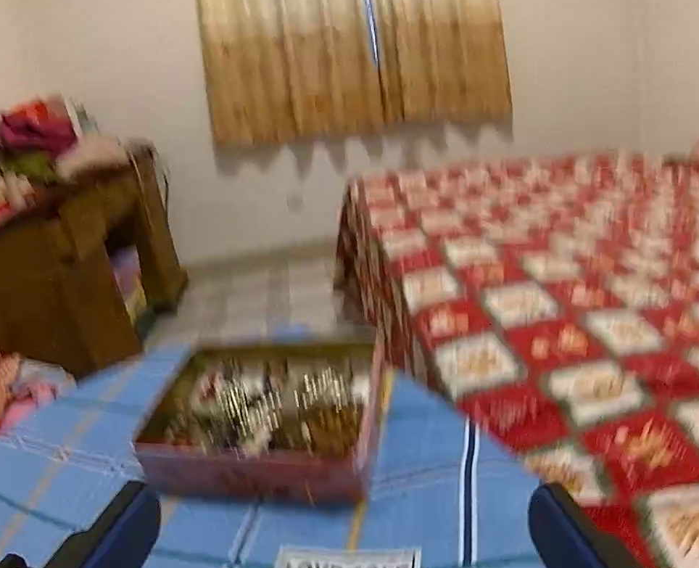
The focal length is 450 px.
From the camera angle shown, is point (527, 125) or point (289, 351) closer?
point (289, 351)

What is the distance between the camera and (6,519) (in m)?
0.28

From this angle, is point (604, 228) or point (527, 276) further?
point (604, 228)

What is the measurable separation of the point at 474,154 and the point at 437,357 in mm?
2028

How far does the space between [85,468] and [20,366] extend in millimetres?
1045

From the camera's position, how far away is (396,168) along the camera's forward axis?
7.428ft

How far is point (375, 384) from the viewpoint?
1.136 ft

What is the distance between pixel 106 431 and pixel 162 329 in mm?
1631

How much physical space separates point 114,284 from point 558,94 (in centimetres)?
234.6

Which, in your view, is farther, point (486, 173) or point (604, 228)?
point (486, 173)

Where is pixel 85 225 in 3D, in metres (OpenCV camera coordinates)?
(-0.788, -0.205, 1.171)

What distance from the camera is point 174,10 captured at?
176.1 centimetres

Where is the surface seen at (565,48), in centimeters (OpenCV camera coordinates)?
(117.3, -135.4, 201.1)

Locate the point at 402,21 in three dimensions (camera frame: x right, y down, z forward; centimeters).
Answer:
(25.3, -128.4, 187.2)

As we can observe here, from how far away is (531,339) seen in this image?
46.3 centimetres

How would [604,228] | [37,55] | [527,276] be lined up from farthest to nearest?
[37,55] > [604,228] > [527,276]

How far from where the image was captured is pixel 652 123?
81.51 inches

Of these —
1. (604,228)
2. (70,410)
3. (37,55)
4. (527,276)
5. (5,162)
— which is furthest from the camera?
(37,55)

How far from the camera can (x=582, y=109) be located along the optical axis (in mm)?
2163

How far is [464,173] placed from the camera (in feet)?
4.26

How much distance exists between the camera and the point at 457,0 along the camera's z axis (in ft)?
6.09

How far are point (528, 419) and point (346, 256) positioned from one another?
4.039 feet

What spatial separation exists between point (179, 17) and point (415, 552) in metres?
2.32
